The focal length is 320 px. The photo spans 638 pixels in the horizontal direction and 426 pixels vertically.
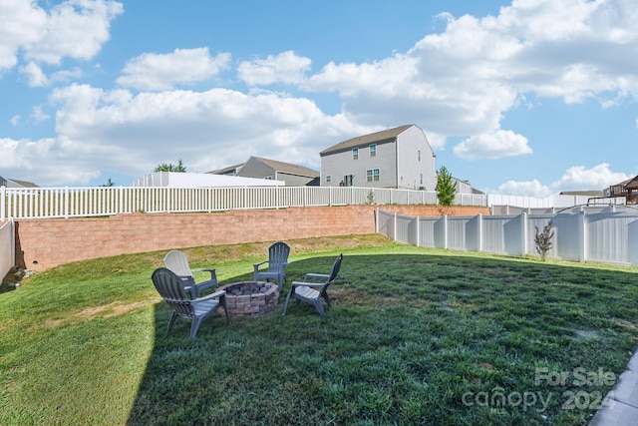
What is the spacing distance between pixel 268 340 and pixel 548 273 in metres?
6.98

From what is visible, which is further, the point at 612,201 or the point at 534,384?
the point at 612,201

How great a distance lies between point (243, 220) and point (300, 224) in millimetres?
2972

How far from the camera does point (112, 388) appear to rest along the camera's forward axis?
299 centimetres

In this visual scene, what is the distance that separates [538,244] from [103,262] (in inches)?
583

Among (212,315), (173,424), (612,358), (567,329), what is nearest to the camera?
(173,424)

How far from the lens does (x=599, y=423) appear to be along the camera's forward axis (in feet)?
7.36

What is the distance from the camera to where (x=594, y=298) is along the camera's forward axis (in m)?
5.21

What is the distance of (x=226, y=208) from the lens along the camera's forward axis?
14562 millimetres

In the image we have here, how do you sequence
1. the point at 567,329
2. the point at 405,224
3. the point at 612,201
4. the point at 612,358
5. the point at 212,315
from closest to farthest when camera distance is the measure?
the point at 612,358 < the point at 567,329 < the point at 212,315 < the point at 405,224 < the point at 612,201

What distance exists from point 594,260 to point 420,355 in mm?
10195

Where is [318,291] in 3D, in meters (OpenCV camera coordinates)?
(-0.01, 1.28, 5.15)

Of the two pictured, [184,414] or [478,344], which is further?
[478,344]

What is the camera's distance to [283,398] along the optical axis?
267 cm

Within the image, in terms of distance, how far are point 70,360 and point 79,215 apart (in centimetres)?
974

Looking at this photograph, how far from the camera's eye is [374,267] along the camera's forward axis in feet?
28.5

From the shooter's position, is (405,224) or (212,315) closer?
(212,315)

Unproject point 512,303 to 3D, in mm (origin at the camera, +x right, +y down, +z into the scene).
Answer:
(3029, 1417, 4957)

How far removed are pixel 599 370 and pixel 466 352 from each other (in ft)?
3.69

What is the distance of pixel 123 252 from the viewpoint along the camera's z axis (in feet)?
37.7

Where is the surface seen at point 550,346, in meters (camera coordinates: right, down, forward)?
(2.46, 1.42, 3.37)

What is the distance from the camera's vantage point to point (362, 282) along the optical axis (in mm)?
6742

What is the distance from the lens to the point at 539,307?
4715mm
